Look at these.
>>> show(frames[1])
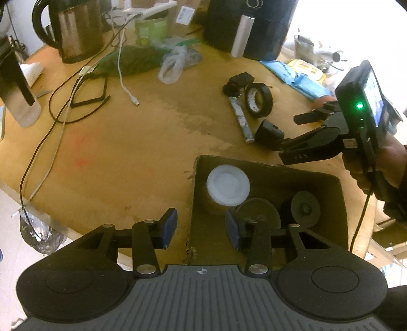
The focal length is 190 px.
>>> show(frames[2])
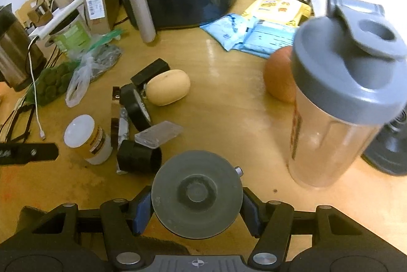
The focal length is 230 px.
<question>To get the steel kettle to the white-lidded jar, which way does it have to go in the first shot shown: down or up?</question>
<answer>down</answer>
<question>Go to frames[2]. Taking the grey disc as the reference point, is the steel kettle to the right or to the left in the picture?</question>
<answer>left</answer>
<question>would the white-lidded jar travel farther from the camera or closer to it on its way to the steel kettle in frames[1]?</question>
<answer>farther</answer>
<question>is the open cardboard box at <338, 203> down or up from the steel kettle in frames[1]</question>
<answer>down</answer>
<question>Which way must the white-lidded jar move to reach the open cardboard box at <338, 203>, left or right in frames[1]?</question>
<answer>right</answer>
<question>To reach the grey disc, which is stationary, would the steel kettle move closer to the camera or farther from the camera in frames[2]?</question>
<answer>closer</answer>
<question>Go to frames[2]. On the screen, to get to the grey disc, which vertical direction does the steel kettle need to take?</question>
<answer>down</answer>
